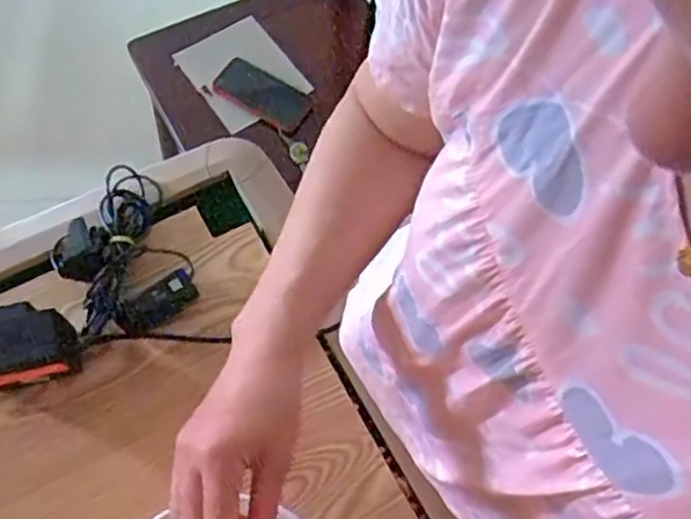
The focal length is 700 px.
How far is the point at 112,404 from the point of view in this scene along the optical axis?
1.991ft

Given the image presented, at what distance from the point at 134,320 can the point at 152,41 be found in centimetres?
67.7

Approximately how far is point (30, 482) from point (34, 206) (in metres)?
1.136

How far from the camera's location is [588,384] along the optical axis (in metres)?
0.327

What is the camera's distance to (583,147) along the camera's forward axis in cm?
29.0

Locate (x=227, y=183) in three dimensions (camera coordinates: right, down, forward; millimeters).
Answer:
(-122, -78, 713)

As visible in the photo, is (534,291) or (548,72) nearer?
(548,72)

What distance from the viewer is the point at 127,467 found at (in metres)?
0.594

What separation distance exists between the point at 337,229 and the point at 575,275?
176mm

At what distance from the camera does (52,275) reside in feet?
2.103

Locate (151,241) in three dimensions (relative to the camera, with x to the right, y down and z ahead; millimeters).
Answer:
(-188, -17, 658)

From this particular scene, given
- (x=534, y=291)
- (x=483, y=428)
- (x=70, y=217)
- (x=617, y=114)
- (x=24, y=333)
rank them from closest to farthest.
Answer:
(x=617, y=114), (x=534, y=291), (x=483, y=428), (x=24, y=333), (x=70, y=217)

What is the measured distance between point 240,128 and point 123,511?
2.306 ft

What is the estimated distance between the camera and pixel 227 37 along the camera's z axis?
1183 mm

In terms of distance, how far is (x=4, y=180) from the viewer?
1.606 meters

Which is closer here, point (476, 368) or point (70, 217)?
point (476, 368)

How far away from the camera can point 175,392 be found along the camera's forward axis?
2.032 feet

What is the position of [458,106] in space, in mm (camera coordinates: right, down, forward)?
(54, -74, 343)

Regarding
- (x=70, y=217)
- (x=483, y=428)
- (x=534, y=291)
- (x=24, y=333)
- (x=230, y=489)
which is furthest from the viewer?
(x=70, y=217)

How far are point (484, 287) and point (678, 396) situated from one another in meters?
0.096

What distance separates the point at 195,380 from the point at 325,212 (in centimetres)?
24.6

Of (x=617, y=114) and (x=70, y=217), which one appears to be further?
(x=70, y=217)

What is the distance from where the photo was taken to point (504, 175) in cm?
32.8
